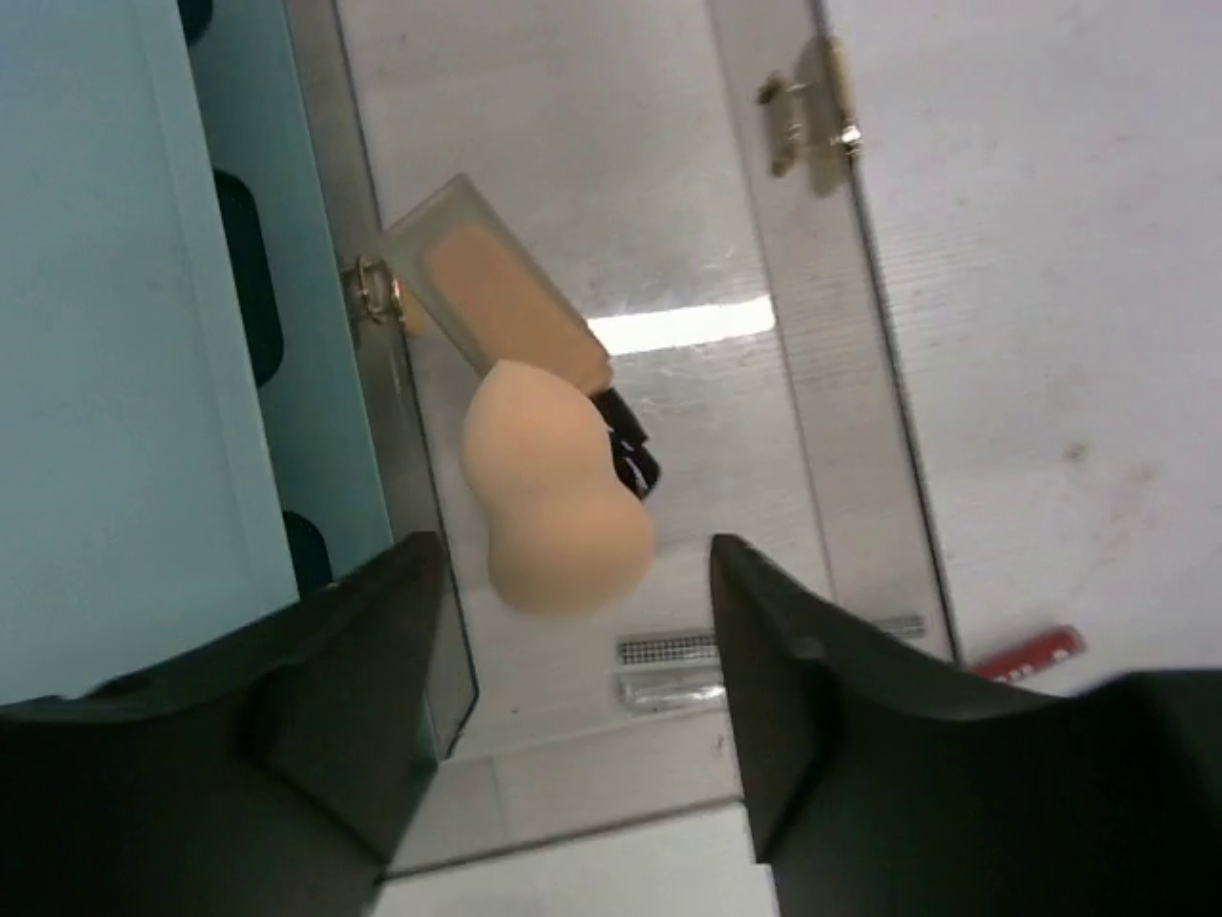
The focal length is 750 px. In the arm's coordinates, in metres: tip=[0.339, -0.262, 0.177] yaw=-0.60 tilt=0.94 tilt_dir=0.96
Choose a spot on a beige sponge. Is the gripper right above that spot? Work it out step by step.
Beige sponge: pixel (569, 535)
Spot straight below the gripper: (589, 544)
Offset right in the image ≈ -0.005 m
Offset up in the image ≈ 0.002 m
Image right, in the arm's axes = (cos(yaw), sin(yaw)) = (cos(-0.60), sin(-0.60)) = (0.825, -0.565)
Image up, in the arm's axes = (-sin(yaw), cos(yaw)) = (0.565, 0.825)
Move = offset right × image right + offset up × image up = -0.005 × (0.825, -0.565) + 0.002 × (0.565, 0.825) = (-0.003, 0.004) m
Target = tip + move = (0.339, -0.262) + (-0.003, 0.004) = (0.336, -0.258) m
Distance to move = √((-0.003)² + 0.004²) = 0.005 m
Lined up (within 0.02 m)? 0.005 < 0.02, so yes
